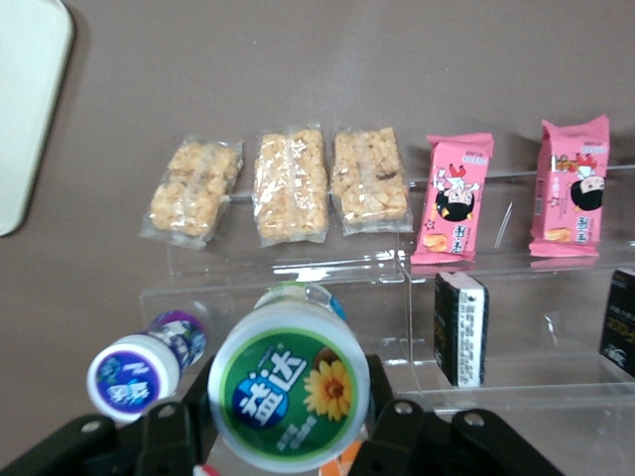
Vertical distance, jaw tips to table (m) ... 0.255
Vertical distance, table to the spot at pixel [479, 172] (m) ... 0.066
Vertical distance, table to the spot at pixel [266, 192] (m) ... 0.035
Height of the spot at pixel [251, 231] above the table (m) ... 0.000
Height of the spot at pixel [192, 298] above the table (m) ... 0.000
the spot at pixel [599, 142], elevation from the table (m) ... 0.067
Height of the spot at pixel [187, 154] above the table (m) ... 0.027
